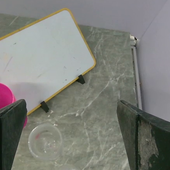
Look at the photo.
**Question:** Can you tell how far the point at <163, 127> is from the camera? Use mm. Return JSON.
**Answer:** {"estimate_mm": 81}

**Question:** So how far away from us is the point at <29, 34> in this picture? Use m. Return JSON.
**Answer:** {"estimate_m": 0.417}

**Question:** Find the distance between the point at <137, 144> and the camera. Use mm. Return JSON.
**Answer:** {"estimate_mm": 105}

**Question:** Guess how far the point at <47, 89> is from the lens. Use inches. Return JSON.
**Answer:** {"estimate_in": 17.7}

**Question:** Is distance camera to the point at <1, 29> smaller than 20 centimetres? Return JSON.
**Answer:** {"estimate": false}

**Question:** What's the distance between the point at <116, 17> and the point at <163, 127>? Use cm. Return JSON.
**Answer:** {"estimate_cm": 59.7}

